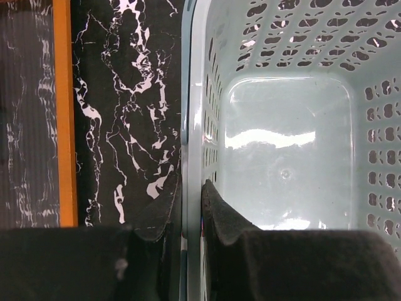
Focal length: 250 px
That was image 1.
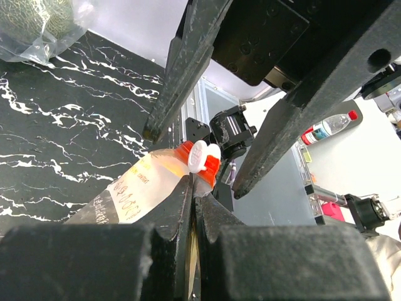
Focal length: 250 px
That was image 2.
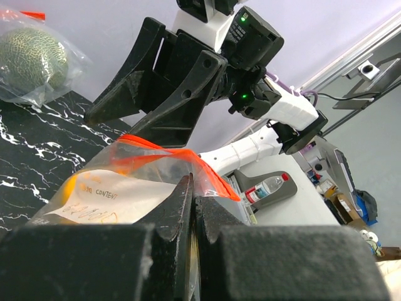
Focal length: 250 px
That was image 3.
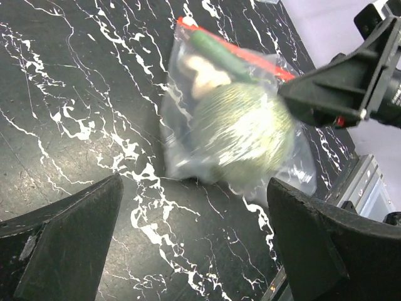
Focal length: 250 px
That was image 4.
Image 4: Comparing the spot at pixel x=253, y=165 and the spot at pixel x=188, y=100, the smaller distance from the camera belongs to the spot at pixel x=253, y=165.
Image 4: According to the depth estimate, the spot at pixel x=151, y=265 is 10.6 inches from the camera.
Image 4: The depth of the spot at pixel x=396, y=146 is 22.8 inches.
